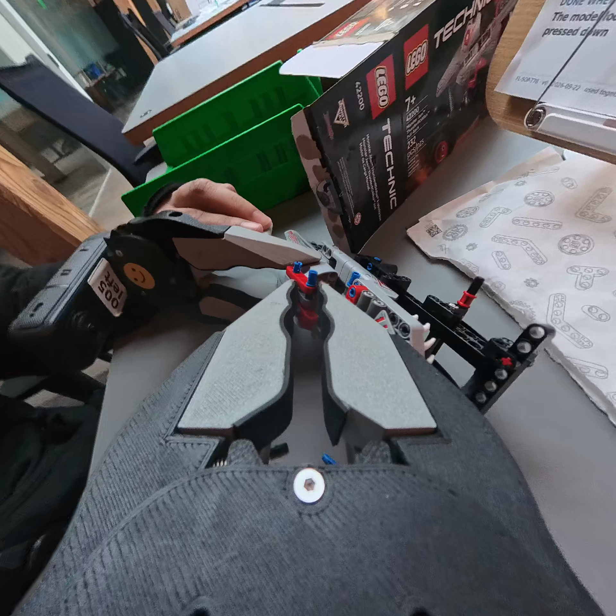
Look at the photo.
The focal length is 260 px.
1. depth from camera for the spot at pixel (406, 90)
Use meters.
0.21 m
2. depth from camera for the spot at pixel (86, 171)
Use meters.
3.80 m
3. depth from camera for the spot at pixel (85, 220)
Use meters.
0.89 m
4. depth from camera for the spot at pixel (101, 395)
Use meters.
0.42 m
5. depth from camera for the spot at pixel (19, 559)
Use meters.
0.22 m
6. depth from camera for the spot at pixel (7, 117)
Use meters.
3.03 m
